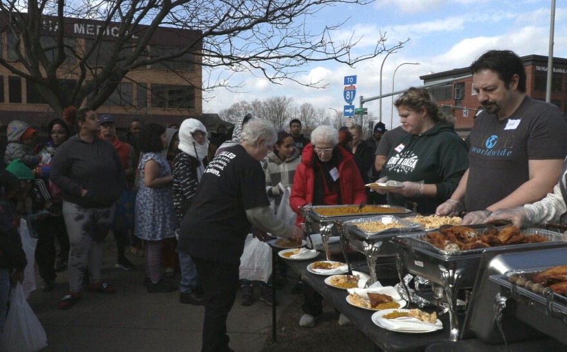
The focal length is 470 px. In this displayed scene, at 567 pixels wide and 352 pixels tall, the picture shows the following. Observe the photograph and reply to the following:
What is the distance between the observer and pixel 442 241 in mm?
1611

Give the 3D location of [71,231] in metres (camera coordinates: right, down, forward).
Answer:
(-1.86, 0.49, 4.14)

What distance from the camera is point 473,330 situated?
1429 mm

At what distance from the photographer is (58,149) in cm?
415

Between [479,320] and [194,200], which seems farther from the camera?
[194,200]

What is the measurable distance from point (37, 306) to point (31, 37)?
355 cm

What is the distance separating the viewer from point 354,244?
2.26 meters

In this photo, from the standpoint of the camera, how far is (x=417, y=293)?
6.03ft

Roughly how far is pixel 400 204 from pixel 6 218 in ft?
7.92

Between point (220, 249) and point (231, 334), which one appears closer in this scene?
point (220, 249)

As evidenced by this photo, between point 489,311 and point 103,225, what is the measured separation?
368 centimetres

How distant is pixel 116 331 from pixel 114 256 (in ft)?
8.14

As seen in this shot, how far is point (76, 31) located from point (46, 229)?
13.2 feet

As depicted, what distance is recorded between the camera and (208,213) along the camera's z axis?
2.78m

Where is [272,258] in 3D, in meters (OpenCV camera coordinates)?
(-0.08, 0.60, 3.43)

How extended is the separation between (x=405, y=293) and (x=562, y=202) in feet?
2.52

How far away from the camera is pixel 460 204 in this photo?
2.52 meters

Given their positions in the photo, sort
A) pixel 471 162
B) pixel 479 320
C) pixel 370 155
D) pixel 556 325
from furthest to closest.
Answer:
pixel 370 155, pixel 471 162, pixel 479 320, pixel 556 325

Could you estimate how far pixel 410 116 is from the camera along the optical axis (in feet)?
9.80

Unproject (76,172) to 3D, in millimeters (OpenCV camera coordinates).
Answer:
(-1820, -31, 4145)

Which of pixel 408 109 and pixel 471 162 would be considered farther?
pixel 408 109

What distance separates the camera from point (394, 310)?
5.67 ft

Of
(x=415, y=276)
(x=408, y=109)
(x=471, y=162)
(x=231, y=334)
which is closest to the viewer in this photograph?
(x=415, y=276)
